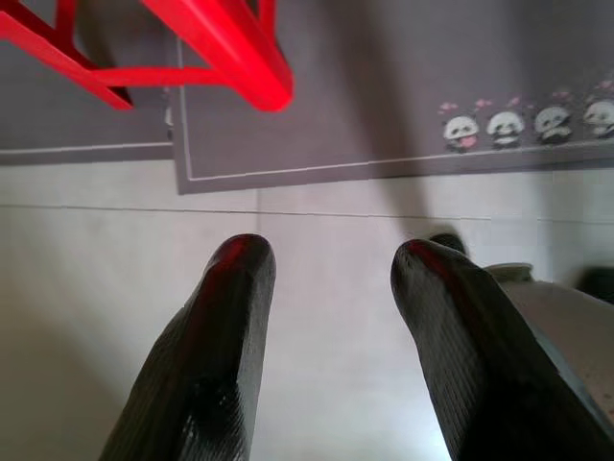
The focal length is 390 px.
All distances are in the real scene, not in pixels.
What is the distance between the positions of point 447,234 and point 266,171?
0.327 meters

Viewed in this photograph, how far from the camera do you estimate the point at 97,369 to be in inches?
34.44

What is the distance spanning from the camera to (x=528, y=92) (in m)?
0.578

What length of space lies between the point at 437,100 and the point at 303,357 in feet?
1.622

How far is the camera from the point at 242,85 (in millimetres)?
570

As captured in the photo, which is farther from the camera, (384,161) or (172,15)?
(384,161)

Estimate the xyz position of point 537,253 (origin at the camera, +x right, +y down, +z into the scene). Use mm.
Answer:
(363, 37, 622)

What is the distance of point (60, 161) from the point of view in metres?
0.824

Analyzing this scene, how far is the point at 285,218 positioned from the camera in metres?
0.700

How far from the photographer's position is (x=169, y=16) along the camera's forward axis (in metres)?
0.384

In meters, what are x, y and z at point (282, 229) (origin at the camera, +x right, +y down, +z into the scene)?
(-0.049, -0.001, 0.703)

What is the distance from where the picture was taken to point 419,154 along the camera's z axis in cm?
62.1

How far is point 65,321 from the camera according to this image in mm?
859

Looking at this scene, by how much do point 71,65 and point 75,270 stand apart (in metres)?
0.444

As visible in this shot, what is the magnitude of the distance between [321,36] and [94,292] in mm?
694

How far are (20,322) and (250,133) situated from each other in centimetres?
69.0

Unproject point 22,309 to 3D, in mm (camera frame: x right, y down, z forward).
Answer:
(-639, 178, 865)

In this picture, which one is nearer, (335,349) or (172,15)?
(172,15)

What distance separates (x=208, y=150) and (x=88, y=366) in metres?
0.583

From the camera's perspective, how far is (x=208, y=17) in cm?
39.4
